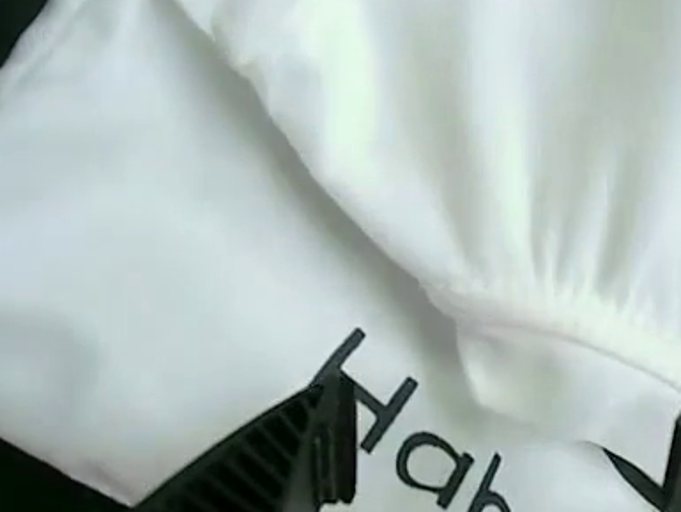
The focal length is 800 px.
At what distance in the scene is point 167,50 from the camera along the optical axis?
0.178 m

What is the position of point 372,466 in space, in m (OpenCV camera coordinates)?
(0.007, 0.049, 0.185)

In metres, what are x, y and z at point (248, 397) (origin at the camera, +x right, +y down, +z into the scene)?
(-0.019, 0.030, 0.170)

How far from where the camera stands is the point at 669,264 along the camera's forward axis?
185mm

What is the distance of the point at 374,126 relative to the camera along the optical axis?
0.176 metres

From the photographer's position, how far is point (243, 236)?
179mm

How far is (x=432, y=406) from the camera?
186 millimetres

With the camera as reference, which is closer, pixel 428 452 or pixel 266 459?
pixel 266 459

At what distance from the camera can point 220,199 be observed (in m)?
0.179

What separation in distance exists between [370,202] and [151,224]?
1.87 inches

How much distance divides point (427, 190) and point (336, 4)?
4.4 cm

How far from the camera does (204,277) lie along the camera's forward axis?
17.6cm

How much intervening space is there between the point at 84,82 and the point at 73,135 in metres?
0.012

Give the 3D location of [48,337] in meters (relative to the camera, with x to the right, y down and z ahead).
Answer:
(-0.061, 0.017, 0.170)

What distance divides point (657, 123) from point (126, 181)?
120 millimetres

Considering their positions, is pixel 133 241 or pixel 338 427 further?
pixel 133 241

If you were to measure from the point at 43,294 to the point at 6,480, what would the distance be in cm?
4.7

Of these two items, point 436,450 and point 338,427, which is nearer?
point 338,427

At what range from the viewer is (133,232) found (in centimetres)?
17.5

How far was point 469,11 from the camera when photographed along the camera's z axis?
0.574ft

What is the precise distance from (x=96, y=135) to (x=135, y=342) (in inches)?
1.81
